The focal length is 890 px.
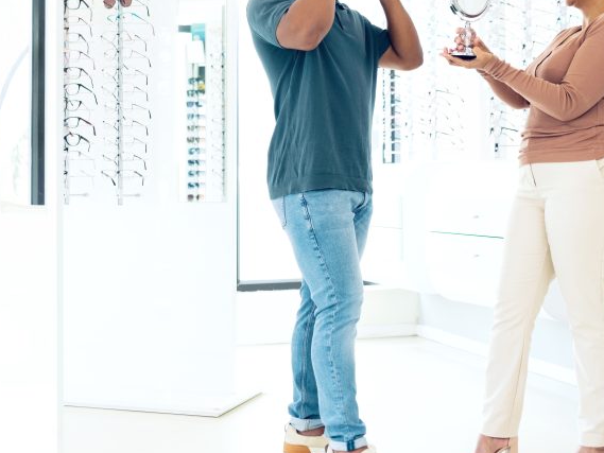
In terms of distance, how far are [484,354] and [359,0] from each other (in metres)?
2.15

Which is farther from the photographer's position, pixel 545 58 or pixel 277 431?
pixel 277 431

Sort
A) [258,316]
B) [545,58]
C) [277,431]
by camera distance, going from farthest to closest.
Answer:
[258,316], [277,431], [545,58]

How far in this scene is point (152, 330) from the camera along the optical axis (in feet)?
11.0

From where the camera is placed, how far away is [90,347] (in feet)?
11.2

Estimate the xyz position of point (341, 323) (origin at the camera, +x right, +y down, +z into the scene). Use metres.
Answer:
(0.11, 0.26, 2.39)

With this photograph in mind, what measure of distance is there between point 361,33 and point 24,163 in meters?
1.00

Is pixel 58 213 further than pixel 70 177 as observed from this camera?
No

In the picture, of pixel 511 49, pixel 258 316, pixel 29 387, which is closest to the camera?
pixel 29 387

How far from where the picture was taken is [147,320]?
11.0 feet

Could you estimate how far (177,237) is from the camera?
3.33 meters

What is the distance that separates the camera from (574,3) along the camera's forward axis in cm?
252

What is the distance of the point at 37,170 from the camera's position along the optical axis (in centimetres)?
216

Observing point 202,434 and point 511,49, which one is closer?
point 202,434

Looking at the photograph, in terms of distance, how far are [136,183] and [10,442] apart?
54.6 inches

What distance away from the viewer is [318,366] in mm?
2427

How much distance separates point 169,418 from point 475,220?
1466mm

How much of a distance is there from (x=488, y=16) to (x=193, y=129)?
1521 millimetres

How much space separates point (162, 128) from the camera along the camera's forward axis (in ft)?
11.0

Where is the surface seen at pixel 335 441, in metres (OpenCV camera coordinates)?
(0.09, 0.59, 2.45)

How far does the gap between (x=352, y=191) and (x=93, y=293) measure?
1.38 metres

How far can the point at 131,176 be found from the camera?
336 cm

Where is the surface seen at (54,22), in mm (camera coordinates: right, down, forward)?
(-597, -493, 2140)
